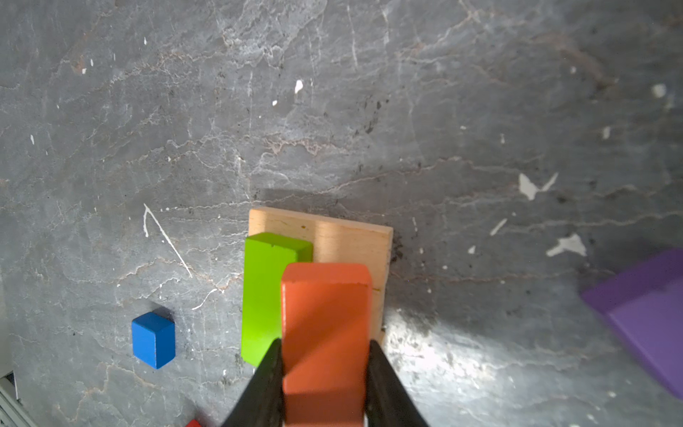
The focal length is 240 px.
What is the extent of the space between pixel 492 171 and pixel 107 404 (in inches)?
15.47

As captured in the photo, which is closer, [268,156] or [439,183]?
[439,183]

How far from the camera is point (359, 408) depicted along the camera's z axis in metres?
0.083

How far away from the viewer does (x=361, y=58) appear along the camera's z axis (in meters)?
0.111

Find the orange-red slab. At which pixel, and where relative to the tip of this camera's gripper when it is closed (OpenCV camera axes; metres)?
(326, 295), offset (0.001, -0.026, -0.017)

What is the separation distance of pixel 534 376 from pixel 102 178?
0.316 metres

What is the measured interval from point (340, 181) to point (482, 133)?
0.063 meters

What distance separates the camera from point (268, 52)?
130 millimetres

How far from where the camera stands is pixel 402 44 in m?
0.104

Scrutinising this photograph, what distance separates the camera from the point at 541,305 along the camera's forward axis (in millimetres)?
93

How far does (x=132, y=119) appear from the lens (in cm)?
18.4

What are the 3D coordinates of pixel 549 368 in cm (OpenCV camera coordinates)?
(8.8, 5.7, 9.4)

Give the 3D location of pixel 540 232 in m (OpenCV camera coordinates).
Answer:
(0.082, 0.007, 0.091)

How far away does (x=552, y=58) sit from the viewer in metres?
0.085

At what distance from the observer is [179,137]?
16.5cm

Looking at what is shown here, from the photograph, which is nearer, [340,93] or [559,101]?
[559,101]

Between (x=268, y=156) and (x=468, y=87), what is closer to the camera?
(x=468, y=87)

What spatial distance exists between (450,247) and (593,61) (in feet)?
0.248
